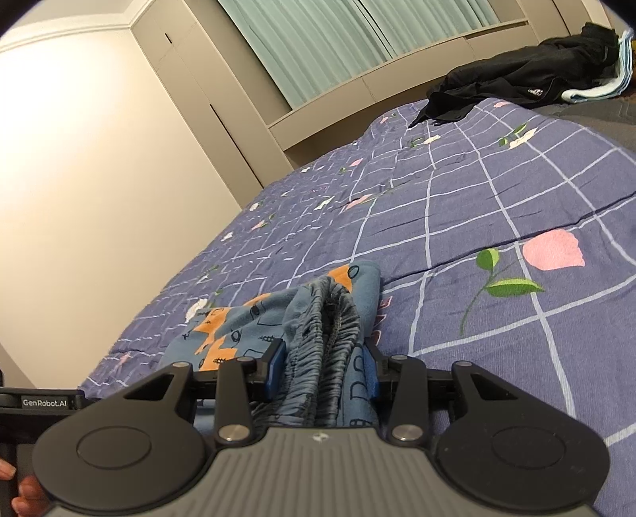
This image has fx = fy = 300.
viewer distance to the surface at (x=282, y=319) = 17 cm
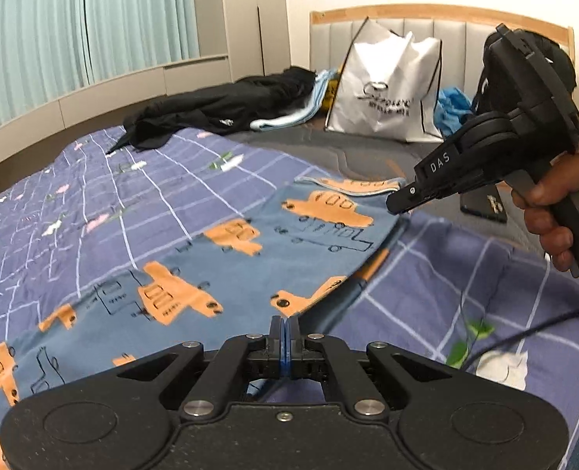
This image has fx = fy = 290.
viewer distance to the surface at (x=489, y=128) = 14 cm
